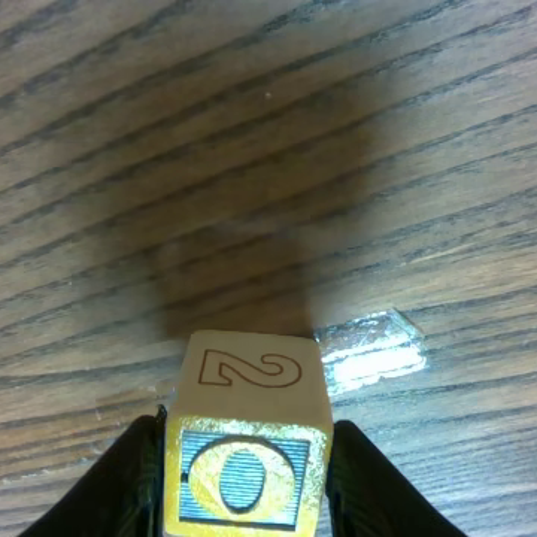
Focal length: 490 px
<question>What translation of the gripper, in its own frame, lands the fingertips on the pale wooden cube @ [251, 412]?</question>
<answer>Left by 1 mm / up by 10 mm / back by 3 mm</answer>
